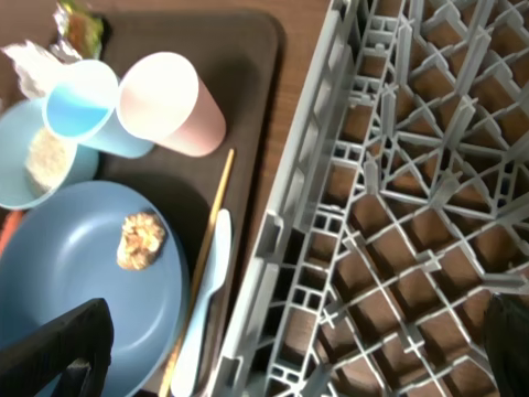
Q1. fingertips past the pink cup after moving the gripper 6 inches forward? Return JSON.
A1. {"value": false}

Q2. Would the fingers be to the left of the blue plate @ (57, 270) in this picture? Return JSON.
A2. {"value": false}

Q3. The pink cup stays put; if you carried the blue plate @ (57, 270) there, would you move it right or left across the image? Return JSON.
A3. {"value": "right"}

Q4. To drag the pink cup across to the blue plate @ (57, 270), does it go up or down in the image? Return JSON.
A4. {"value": "down"}

